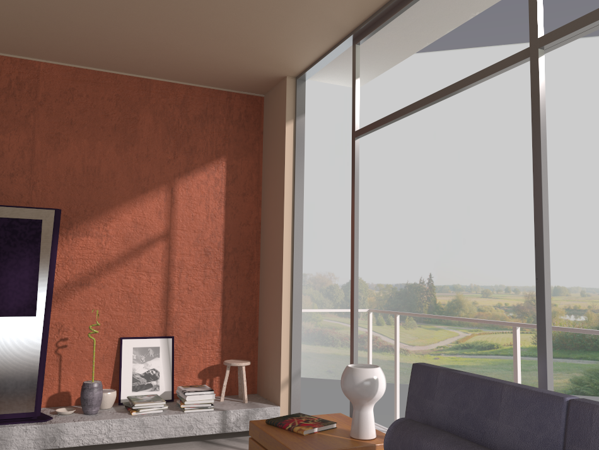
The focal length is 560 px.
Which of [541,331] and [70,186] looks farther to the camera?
[70,186]

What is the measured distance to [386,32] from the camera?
4.14 m

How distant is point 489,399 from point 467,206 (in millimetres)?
19635

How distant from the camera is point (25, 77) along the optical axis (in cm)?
467

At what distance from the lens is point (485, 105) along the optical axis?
21.1 m

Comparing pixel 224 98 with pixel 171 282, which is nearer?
pixel 171 282

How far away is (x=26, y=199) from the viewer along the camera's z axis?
4.59 metres

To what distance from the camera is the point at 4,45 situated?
14.6ft

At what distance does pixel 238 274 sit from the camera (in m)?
5.28

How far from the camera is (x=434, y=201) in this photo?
21207mm

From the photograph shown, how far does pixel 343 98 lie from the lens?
22586 mm

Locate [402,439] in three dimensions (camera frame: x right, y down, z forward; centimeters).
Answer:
(41, 85, 221)

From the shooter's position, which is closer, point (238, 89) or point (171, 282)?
point (171, 282)

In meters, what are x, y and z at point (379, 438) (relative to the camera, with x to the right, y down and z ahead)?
(0.39, 1.04, 2.71)

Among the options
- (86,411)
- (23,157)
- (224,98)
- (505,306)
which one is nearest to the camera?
(86,411)

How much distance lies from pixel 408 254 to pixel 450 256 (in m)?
1.52

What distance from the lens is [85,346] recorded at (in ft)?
15.3

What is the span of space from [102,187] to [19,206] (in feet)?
2.21

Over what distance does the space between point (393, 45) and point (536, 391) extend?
3.13m

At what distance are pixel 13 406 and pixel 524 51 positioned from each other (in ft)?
13.1

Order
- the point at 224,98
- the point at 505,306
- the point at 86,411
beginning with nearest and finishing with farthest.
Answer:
1. the point at 86,411
2. the point at 224,98
3. the point at 505,306

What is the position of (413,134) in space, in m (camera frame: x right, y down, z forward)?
(4.40, -3.51, 21.69)

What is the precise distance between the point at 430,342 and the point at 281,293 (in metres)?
17.1
